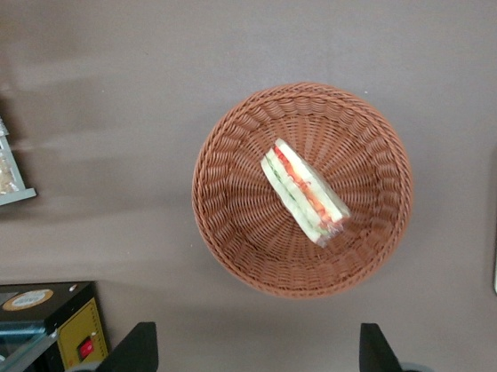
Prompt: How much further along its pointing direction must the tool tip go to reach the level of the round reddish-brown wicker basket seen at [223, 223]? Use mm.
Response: 338

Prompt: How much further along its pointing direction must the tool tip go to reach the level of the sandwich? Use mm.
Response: 257

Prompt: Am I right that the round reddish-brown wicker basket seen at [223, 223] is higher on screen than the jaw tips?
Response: yes

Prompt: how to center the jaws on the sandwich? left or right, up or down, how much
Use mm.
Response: right: 33, then up: 41

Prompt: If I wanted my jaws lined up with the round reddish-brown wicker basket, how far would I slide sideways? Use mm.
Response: left: 77

